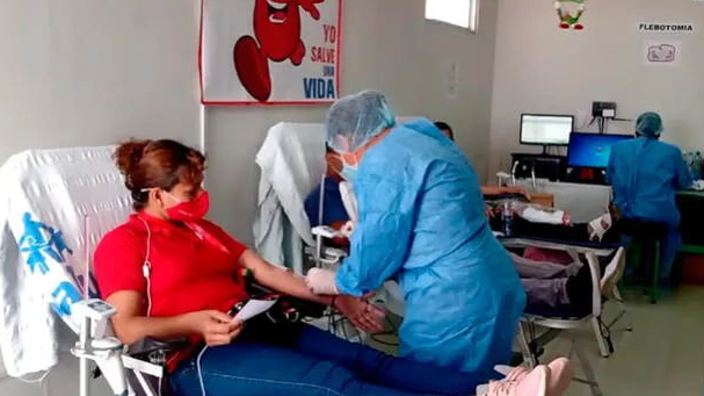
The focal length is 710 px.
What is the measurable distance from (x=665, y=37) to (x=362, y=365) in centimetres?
432

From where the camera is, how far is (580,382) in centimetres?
251

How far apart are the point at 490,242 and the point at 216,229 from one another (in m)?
0.82

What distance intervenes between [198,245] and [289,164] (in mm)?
1189

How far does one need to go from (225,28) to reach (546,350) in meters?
1.99

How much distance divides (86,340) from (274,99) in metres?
1.91

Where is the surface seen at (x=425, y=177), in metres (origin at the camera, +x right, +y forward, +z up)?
(0.20, 1.92, 0.06)

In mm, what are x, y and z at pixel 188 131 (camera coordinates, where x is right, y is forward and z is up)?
(-653, 2816, 264)

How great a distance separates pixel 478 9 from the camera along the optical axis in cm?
557

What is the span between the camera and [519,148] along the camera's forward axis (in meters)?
6.00

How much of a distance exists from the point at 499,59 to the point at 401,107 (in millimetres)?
1843

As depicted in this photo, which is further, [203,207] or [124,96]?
[124,96]

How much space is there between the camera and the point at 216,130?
2983 mm

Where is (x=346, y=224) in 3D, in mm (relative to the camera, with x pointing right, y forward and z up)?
(-25, 3002, -113)

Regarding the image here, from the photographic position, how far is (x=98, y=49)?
2328 millimetres

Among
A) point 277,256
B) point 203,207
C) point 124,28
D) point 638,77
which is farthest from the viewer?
point 638,77

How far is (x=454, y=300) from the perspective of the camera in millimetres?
1964

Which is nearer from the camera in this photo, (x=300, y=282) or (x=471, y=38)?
(x=300, y=282)

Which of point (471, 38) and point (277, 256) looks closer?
point (277, 256)

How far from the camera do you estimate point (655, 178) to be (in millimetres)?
4672

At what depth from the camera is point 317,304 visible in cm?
216

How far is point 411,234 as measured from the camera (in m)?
1.96

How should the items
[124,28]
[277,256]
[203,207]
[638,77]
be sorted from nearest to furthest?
[203,207], [124,28], [277,256], [638,77]
